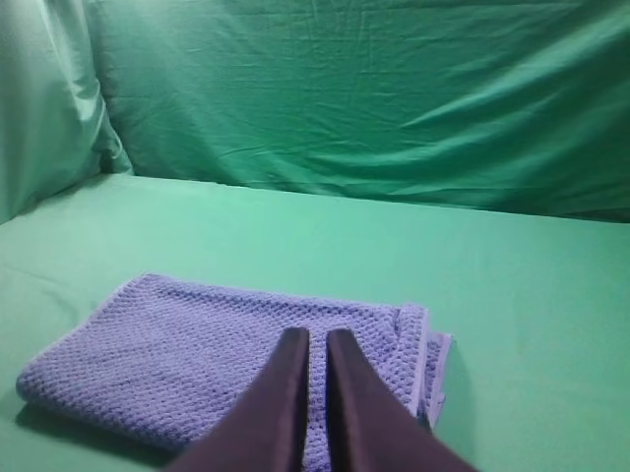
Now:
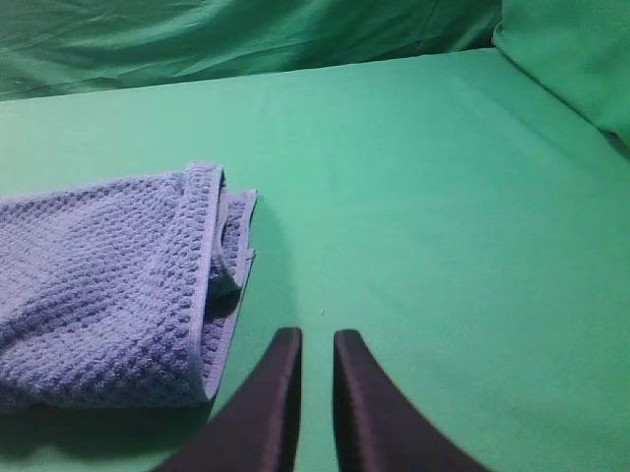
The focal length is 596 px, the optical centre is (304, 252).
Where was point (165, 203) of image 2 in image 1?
[383, 336]
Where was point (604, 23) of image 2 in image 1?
out of view
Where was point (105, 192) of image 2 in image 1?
[339, 311]
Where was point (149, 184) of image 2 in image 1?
[372, 314]
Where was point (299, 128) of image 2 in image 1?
[495, 276]
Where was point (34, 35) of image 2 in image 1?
[290, 146]
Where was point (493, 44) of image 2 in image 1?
out of view
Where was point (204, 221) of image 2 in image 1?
[415, 368]
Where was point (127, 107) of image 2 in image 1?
[353, 223]
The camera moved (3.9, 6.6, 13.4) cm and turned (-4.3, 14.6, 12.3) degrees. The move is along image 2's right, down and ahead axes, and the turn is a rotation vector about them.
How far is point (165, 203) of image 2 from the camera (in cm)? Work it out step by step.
In image 1: (383, 336)
Lens distortion: small
Without the rotation = (383, 336) rotated by (4.3, -14.6, -12.3) degrees = (243, 288)
Shift in y = 288 − 203 = 85 px
Pixels from centre = 288 − 252 = 36 px
Depth = (focal length × move down − pixels from centre × move ahead) ÷ shift = (596 × 6.6 − 36 × 13.4) ÷ 85 = (3933.6 − 482.4) ÷ 85 = 3451.2 ÷ 85 = 40.6 cm
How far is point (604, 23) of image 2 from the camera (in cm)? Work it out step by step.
In image 1: out of view, so can't triangulate
Estimated depth ≈ 48.7 cm
